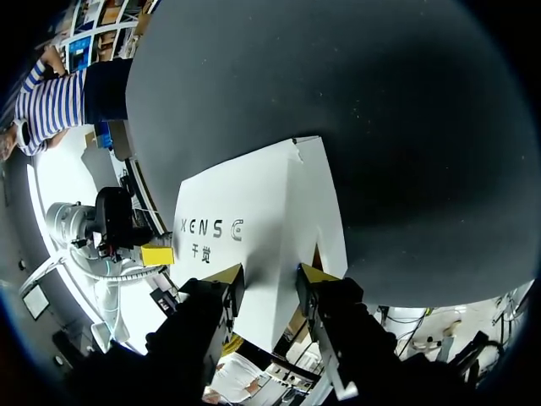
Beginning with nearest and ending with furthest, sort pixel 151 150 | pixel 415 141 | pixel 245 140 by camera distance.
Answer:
pixel 415 141 < pixel 245 140 < pixel 151 150

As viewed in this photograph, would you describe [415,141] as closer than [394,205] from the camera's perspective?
Yes

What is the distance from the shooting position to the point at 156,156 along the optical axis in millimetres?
379

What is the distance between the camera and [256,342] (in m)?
0.102

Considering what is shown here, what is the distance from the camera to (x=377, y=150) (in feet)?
0.369

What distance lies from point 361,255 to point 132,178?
139.8cm

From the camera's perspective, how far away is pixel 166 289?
7.933 ft

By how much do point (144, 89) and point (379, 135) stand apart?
522 millimetres

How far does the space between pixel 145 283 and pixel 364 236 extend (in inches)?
136.07

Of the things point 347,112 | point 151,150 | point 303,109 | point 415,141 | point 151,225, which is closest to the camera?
point 415,141

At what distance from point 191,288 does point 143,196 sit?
132.1cm

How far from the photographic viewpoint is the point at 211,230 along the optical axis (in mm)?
155

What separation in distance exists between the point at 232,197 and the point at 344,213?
99 mm

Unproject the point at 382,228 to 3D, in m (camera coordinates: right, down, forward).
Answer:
(0.096, 0.022, 0.134)

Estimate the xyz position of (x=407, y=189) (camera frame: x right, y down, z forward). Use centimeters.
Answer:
(10.4, -1.1, 10.8)

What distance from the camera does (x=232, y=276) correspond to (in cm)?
9.2

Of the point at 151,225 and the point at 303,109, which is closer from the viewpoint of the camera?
the point at 303,109

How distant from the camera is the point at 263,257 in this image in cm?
11.0

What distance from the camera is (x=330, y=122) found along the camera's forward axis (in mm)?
126

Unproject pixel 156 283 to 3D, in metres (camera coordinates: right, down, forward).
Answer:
(-1.975, 1.363, 2.336)

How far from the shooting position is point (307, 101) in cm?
12.8

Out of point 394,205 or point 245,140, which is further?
point 245,140

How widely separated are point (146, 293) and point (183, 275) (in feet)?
10.885
